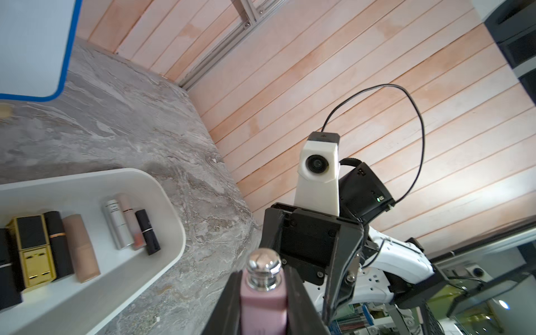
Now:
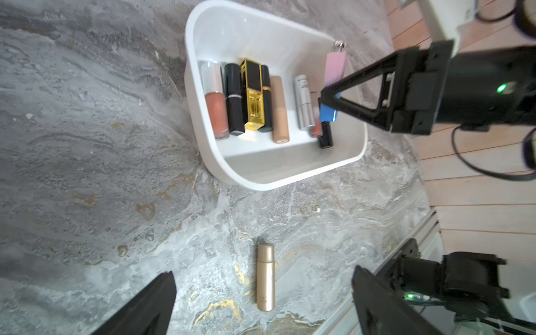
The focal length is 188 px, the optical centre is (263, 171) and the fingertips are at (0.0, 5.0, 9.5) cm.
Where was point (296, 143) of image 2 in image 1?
[115, 267]
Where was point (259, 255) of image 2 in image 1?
out of view
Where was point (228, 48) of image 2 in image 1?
out of view
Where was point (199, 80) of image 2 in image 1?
out of view
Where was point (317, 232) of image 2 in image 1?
out of view
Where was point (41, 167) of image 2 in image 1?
out of view
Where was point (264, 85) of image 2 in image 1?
[52, 233]
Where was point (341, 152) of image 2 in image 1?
[171, 250]
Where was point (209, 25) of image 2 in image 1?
out of view
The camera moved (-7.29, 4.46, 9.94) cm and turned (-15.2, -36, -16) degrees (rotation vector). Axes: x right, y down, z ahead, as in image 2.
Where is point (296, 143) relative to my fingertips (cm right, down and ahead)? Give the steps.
Match in image 1: (115, 267)
Lens distortion: small
With the camera's turn undone = (115, 267) rotated by (15.2, 36, 16) degrees = (251, 178)
Shift in x = 251 - 296 = -45 px
Pixels from centre = 251 - 263 = -12 px
Depth = (focal length * move right - pixels from centre * move ahead) / shift = (188 * (-7.29) - (-12) * 9.94) / (-45) = (-1370.52 - (-119.28)) / (-45) = -1251.24 / (-45) = 27.8 cm
Right of the camera: about 5.0 cm
Down from the camera: about -3.9 cm
Offset = (right, down, depth) - fingertips = (5.0, -3.9, 27.8) - (0.0, 5.0, 9.5) = (5.0, -8.9, 18.3) cm
Between the fingers? no
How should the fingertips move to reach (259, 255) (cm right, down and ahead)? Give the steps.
Match in image 1: out of view, so can't triangulate
Depth by eye: about 21.2 cm
Right of the camera: about -0.4 cm
Down from the camera: about 8.9 cm
Offset = (right, down, depth) - fingertips = (-0.4, 8.9, 21.2) - (0.0, 5.0, 9.5) = (-0.4, 3.9, 11.7) cm
Between the fingers? no
